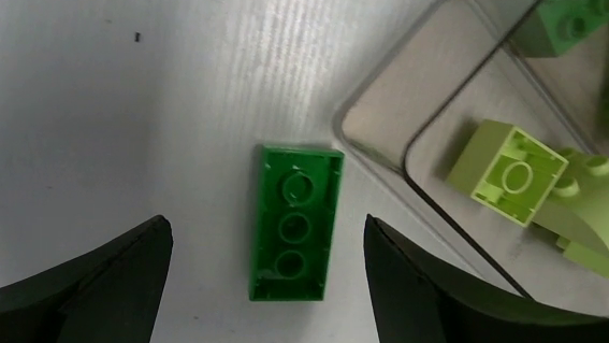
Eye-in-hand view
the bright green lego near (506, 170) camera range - 165 mm
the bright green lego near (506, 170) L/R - Right
